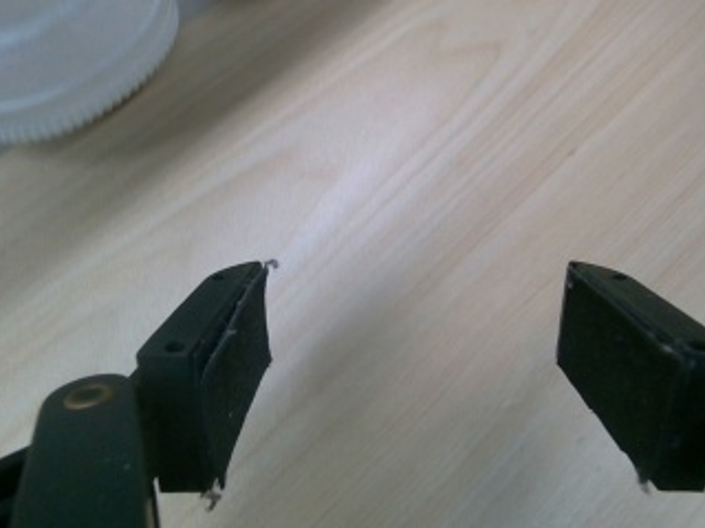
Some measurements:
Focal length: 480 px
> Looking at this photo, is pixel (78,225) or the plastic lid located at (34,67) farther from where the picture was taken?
Pixel (78,225).
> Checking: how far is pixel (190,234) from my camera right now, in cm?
15.7 cm.
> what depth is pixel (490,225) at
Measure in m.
0.160 m.
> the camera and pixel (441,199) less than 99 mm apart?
No.
